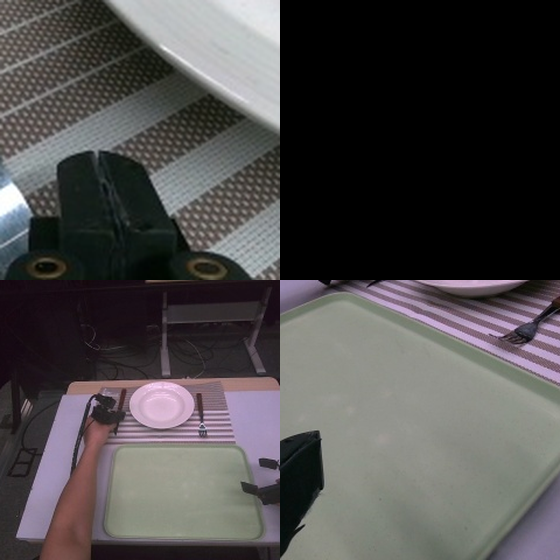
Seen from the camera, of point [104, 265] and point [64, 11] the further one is point [64, 11].
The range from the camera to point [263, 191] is 0.127 meters.
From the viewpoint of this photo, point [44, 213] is 0.109 meters away.
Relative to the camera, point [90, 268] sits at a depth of 0.076 meters.
